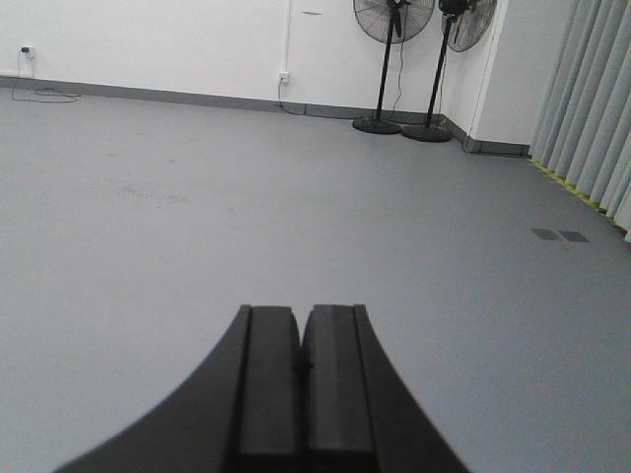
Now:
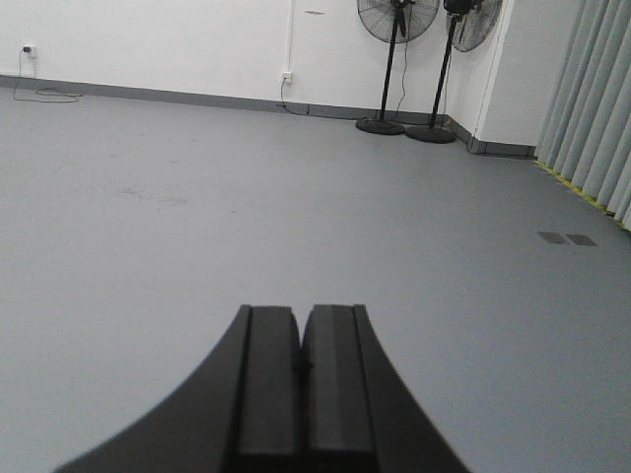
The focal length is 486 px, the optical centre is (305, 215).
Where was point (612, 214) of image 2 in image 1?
[604, 211]
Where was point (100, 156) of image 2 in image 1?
[99, 155]
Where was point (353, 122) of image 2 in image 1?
[350, 122]
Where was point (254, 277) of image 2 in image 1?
[253, 273]
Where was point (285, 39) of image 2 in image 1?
[282, 40]
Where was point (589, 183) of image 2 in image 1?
[582, 181]
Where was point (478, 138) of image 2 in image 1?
[473, 137]
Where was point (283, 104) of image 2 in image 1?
[280, 104]
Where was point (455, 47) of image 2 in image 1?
[450, 47]
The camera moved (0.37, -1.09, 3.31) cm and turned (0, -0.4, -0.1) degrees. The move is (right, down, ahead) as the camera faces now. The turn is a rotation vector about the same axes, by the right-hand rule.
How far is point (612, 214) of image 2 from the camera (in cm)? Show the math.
Same point in image 1: (604, 211)
Lens distortion: small
Without the rotation = (604, 211) rotated by (0, 0.4, 0.1) degrees = (609, 212)
Shift in x = 609 - 612 = -3 px, too small to triangulate
Depth: about 258.3 cm
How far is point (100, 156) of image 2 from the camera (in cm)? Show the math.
Same point in image 1: (99, 155)
Lens distortion: small
Without the rotation = (99, 155) rotated by (0, 0.4, 0.1) degrees = (103, 155)
Shift in x = 103 - 100 = 3 px, too small to triangulate
Depth: about 279.3 cm
